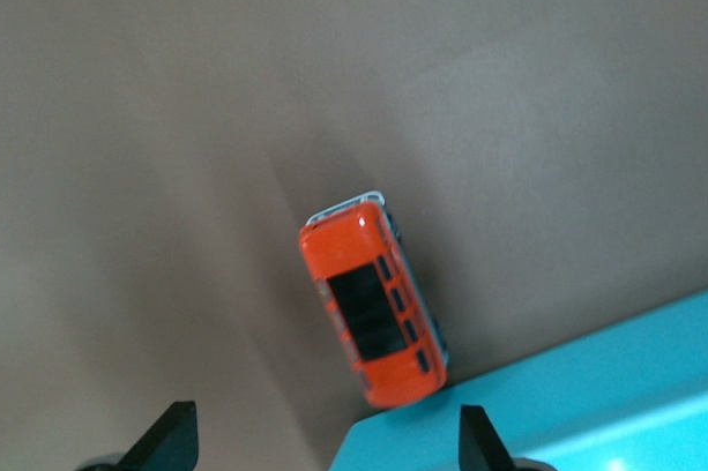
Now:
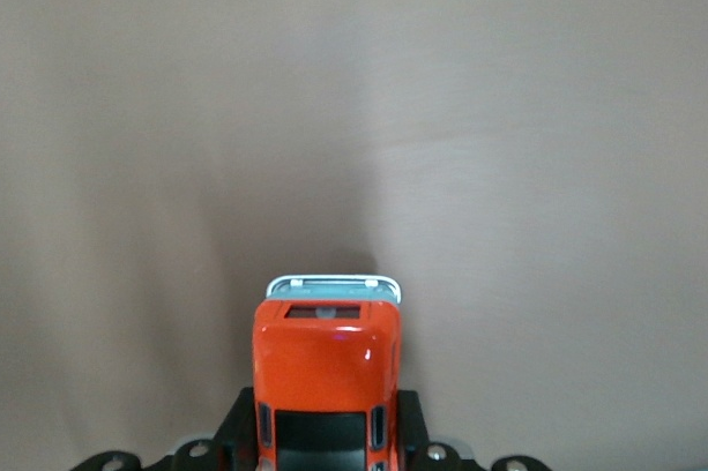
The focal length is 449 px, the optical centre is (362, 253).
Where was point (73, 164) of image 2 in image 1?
[210, 140]
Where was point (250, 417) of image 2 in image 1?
on the gripper
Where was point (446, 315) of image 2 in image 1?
[498, 190]
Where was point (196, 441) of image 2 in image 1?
on the gripper
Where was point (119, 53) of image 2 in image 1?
[224, 53]
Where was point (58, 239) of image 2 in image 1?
[211, 195]
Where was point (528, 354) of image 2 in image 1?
[573, 208]
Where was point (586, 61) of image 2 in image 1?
out of view
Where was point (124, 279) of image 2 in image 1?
[259, 213]
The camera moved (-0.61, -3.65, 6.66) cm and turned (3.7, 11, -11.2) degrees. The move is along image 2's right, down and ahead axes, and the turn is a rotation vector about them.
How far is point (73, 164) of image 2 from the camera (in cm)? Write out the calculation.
In image 1: (210, 140)
Lens distortion: small
Without the rotation = (210, 140) rotated by (-3.7, -11, 11.2) degrees = (135, 124)
Parallax in x = 135 − 73 = 62 px
Pixels from centre = 135 − 362 = -227 px
Depth = (focal length × move right − pixels from centre × move ahead) / parallax = (449 × (-0.61) − (-227) × 6.66) / 62 = (-273.89 − (-1511.82)) / 62 = 1237.93 / 62 = 20.0 cm
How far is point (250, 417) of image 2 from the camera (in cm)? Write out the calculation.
In image 1: it moves with the camera, so can't triangulate
Depth ≈ 13.9 cm
